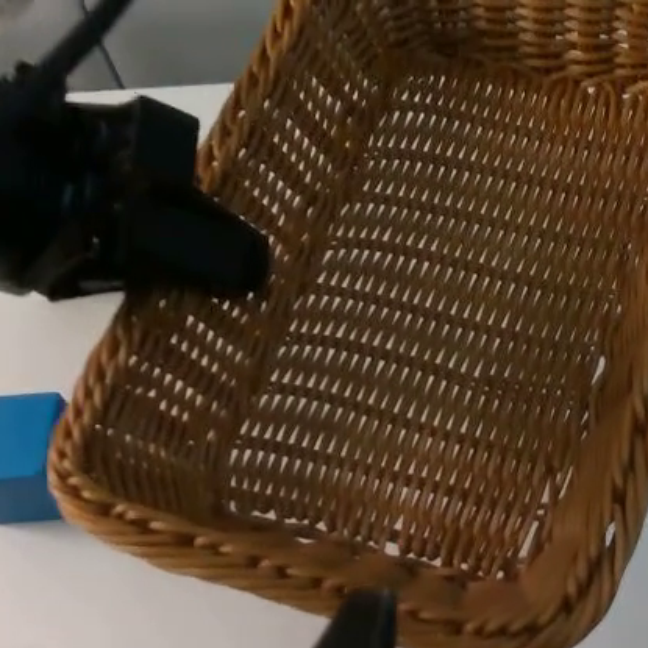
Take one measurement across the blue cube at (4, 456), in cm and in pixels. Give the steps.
True size ≈ 7.0 cm
Opposite edges: (1, 524), (7, 396)
Size in the image = √((7 − 1)² + (524 − 396)²) = 128 px
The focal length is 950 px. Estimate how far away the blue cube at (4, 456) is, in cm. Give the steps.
Depth = focal length × true size ÷ size in the image = 950 × 7.0 ÷ 128 = 52.0 cm
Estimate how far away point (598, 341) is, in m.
0.390
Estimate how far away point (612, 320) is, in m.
0.391
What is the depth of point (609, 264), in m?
0.408
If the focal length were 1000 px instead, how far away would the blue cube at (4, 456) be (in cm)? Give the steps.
Depth = focal length × true size ÷ size in the image = 1000 × 7.0 ÷ 128 = 54.7 cm
